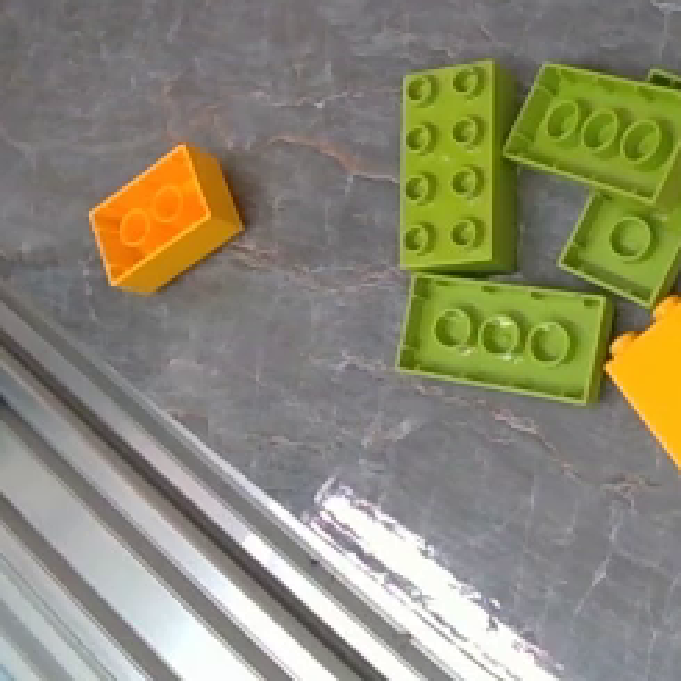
Query: Suppose the image is mirrored so that its top and bottom trade places. Is the lime green lego at (457, 179) then on the right or left side?
A: right B: left
Result: A
Query: Sweeping a ruler's edge bottom-to-top across the picture, which object does it meet first, the green brick at (507, 337) or the lime green lego at (457, 179)?
A: the green brick B: the lime green lego
Result: A
Query: Which way would a fan aimed from the lime green lego at (457, 179) at the orange brick at (173, 218) push the air, left or right as seen by the camera?
A: left B: right
Result: A
Query: If a banner gradually covered the image from the bottom up, which of the green brick at (507, 337) or the lime green lego at (457, 179) would be hidden first?
A: the green brick B: the lime green lego
Result: A
Query: If this image were rotated 180 degrees, on which side of the orange brick at (173, 218) would the green brick at (507, 337) be, right or left?
A: right B: left
Result: B
